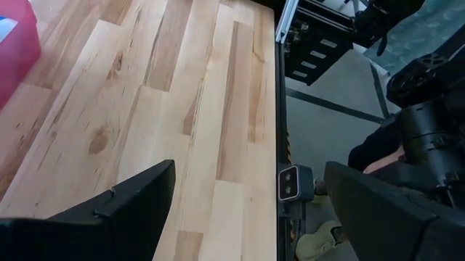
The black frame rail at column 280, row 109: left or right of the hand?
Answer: Right.
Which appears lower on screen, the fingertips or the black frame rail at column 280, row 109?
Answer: The fingertips.
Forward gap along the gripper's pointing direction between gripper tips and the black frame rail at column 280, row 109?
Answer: 32.3 cm.
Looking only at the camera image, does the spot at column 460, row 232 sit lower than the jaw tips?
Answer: Yes.
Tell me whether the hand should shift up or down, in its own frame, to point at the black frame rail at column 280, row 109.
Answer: Down.
